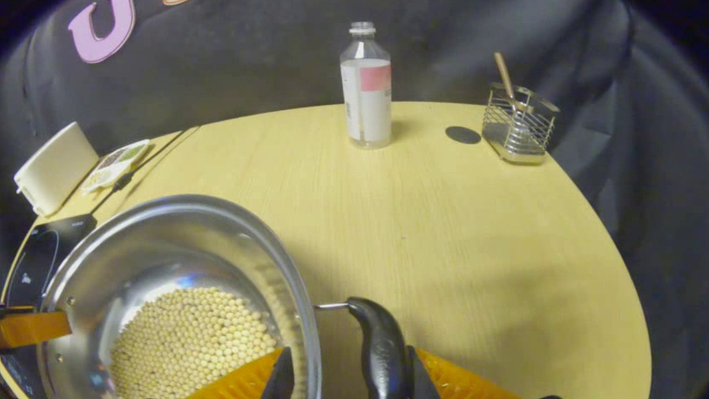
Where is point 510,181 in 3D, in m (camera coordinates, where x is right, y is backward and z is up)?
(0.193, -0.300, 0.032)

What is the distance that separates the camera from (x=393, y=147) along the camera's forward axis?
361 millimetres

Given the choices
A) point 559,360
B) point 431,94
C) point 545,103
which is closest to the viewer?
point 559,360

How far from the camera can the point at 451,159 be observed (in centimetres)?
33.5

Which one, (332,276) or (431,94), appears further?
(431,94)

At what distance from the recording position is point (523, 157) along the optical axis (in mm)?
312

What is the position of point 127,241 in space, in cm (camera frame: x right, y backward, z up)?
(-21.5, -18.9, -3.4)

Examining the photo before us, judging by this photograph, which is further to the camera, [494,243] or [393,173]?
[393,173]

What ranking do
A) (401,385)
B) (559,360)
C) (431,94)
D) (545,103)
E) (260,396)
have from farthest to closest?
(431,94) > (545,103) > (559,360) > (401,385) > (260,396)

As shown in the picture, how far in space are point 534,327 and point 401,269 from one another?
133 millimetres

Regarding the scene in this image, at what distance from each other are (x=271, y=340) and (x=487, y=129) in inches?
15.84

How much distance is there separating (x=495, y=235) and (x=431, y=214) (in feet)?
0.230

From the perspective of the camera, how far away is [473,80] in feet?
1.425

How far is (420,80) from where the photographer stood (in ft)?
1.457

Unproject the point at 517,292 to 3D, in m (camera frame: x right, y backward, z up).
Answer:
(0.143, -0.192, -0.085)

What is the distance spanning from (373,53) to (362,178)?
0.171m

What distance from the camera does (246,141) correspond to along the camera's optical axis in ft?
1.360

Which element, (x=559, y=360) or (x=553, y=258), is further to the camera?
(x=553, y=258)

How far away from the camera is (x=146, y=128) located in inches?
18.84

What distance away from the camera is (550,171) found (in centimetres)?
31.4

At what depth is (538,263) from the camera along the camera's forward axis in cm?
21.1

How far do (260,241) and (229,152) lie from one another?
0.302 meters

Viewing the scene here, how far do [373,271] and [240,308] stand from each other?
0.117 m
